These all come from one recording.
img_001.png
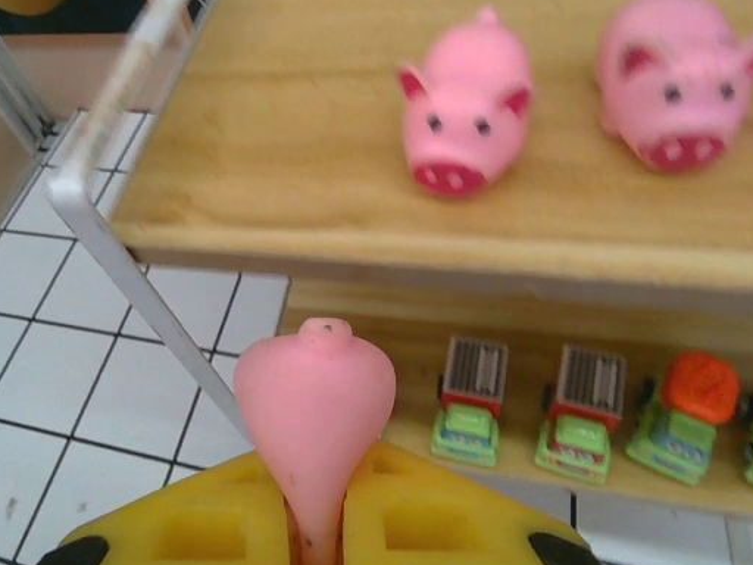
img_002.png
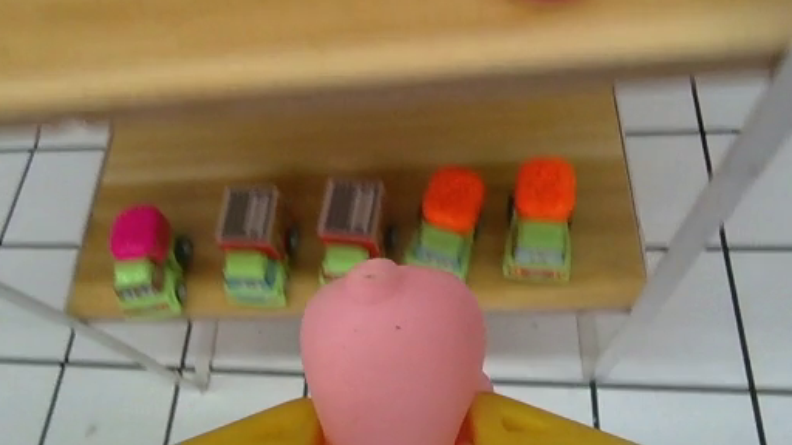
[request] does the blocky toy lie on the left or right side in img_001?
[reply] Right.
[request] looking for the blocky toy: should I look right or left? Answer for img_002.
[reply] Left.
